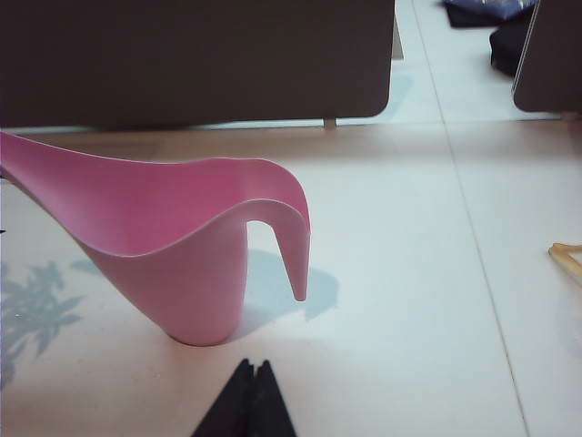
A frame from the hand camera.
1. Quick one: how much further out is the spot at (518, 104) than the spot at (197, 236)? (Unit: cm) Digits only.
36.5
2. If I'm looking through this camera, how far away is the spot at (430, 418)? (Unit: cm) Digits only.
39.1
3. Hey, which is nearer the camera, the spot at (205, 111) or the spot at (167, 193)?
spot at (167, 193)
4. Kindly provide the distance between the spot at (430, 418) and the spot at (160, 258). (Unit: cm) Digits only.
28.9
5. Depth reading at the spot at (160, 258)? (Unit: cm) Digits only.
32.1
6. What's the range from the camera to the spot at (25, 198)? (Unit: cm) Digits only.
69.8
